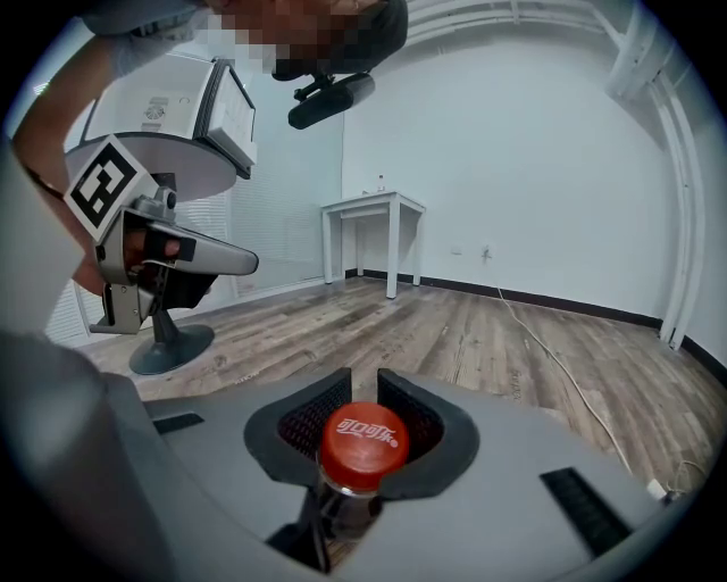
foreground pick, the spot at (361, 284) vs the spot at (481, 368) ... the spot at (481, 368)
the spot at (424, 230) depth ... 5.0 ft
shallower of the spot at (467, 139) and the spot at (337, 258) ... the spot at (467, 139)
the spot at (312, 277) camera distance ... 5.2 ft
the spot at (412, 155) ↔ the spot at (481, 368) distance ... 5.8 ft
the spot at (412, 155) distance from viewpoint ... 4.6 ft
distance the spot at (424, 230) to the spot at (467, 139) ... 3.0 ft
